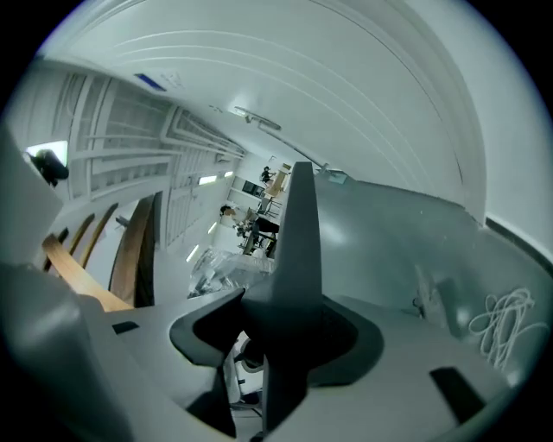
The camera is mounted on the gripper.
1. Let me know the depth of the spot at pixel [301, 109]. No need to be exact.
Approximately 45 cm.
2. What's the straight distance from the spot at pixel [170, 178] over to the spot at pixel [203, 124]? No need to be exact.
It's about 123 cm.
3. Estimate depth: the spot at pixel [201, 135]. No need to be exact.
Roughly 219 cm from the viewpoint.
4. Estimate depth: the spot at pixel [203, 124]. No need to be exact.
The spot at pixel [203, 124] sits about 201 cm away.
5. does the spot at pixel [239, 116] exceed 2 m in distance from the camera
No
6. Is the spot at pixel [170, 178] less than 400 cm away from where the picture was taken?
Yes
